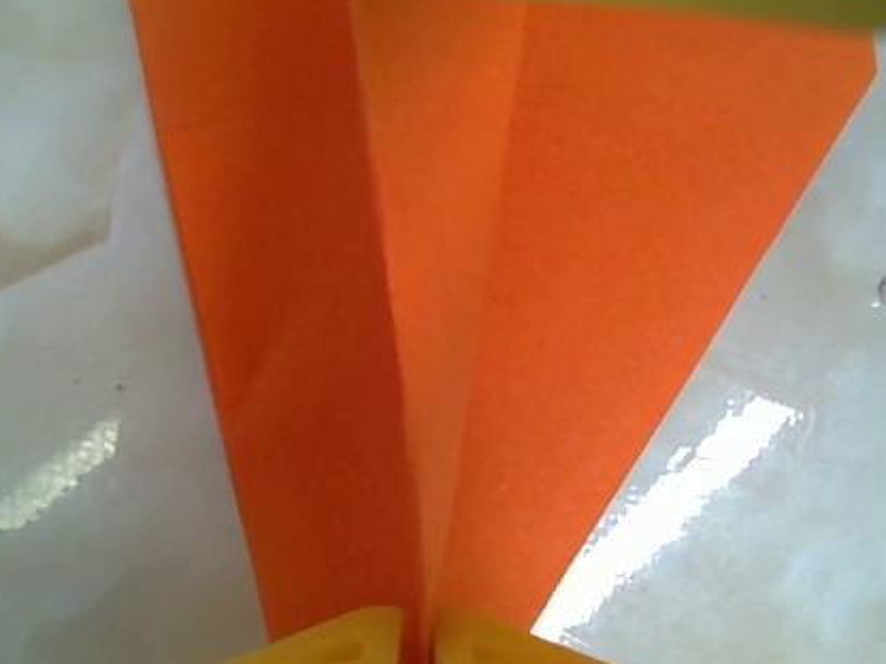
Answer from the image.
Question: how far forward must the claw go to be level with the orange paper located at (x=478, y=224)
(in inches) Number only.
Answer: 1.0

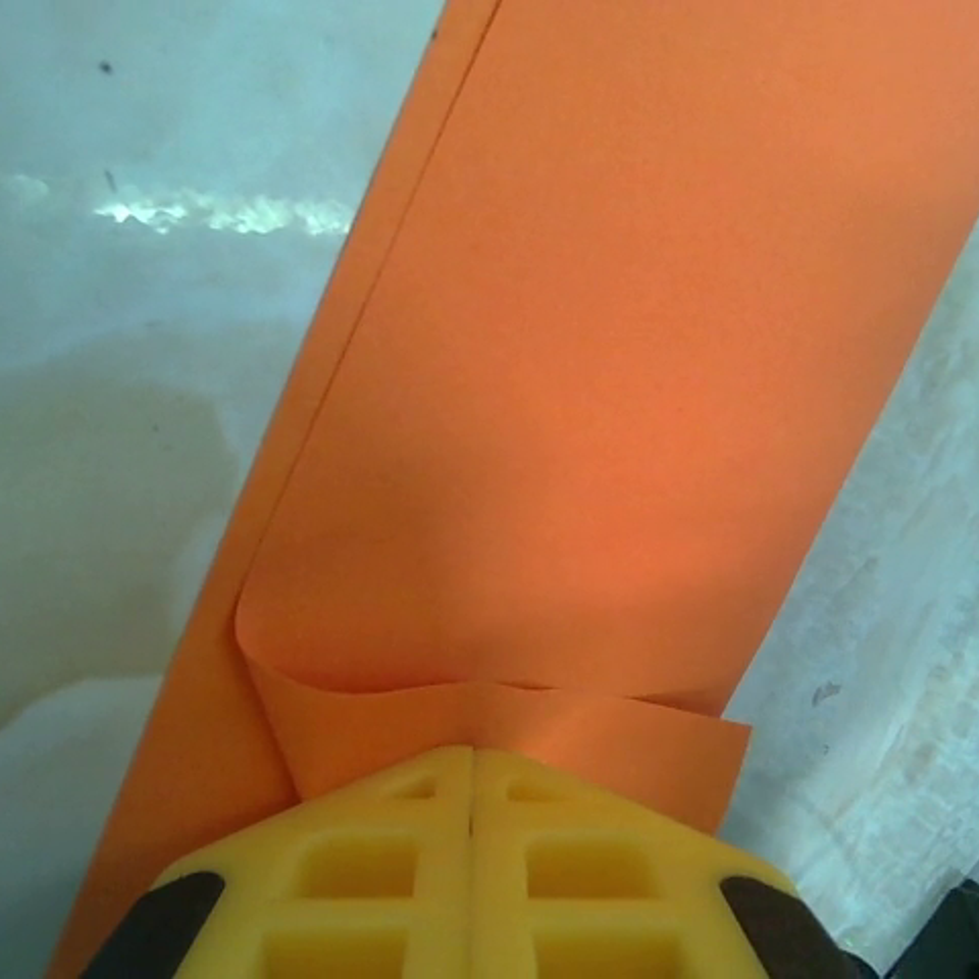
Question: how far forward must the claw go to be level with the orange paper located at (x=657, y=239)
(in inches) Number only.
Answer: 0.6

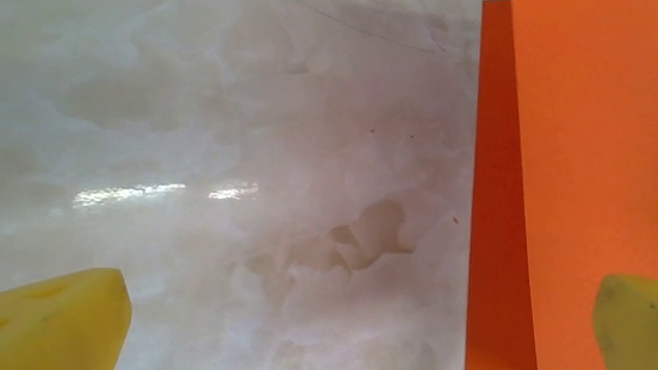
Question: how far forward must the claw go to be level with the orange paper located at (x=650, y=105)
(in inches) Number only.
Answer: 2.2

